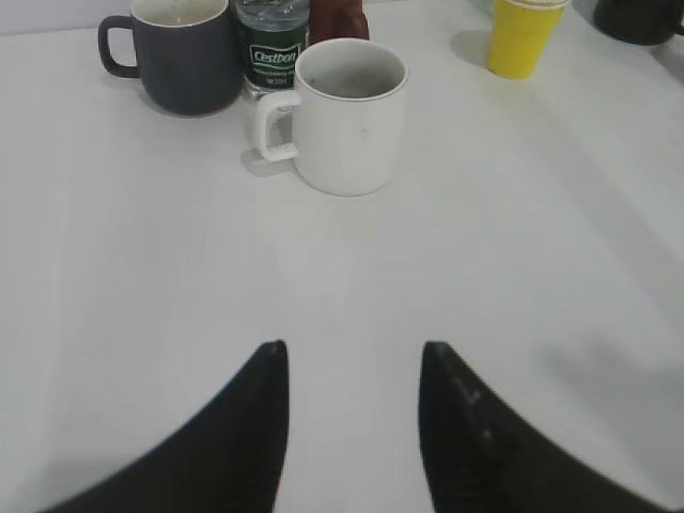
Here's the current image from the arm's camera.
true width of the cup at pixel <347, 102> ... 104 millimeters
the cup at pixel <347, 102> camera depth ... 351 millimeters
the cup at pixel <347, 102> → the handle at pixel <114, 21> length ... 231 millimeters
